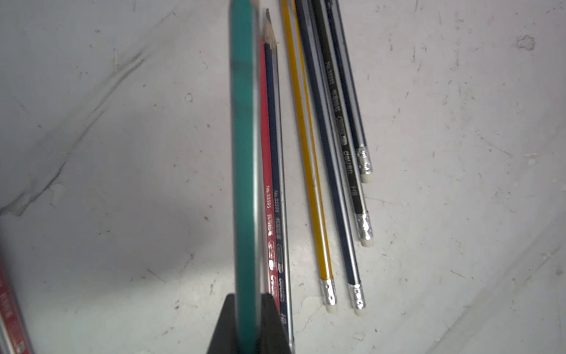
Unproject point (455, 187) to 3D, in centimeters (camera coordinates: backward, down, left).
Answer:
(-17.3, 0.6, -10.8)

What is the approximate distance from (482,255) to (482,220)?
2.2 cm

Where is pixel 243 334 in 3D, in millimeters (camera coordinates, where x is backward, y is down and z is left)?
(-67, 40, 11)

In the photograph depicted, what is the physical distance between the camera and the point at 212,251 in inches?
5.15

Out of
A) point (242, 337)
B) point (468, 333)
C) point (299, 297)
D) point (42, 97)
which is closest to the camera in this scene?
point (242, 337)

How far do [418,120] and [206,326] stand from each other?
0.167m

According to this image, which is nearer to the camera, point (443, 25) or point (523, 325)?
point (443, 25)

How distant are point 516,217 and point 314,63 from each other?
172 millimetres

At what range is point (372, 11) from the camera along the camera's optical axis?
0.145 metres

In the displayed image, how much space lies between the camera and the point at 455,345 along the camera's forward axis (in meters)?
0.185

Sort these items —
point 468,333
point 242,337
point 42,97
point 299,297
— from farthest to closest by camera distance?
point 468,333, point 299,297, point 42,97, point 242,337

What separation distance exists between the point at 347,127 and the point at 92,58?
133 mm

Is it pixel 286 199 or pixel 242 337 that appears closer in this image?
pixel 242 337

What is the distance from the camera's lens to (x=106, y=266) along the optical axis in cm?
11.6

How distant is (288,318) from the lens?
0.470ft

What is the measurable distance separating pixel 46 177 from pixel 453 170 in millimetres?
229

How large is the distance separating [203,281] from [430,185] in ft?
0.482

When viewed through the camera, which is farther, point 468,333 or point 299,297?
point 468,333

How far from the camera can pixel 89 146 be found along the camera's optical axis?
0.356 feet

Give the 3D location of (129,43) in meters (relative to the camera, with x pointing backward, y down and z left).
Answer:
(-0.109, -0.061, 0.075)

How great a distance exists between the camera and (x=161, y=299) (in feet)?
0.411

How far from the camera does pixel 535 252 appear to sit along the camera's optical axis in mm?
197

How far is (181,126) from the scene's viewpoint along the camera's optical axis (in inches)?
4.73
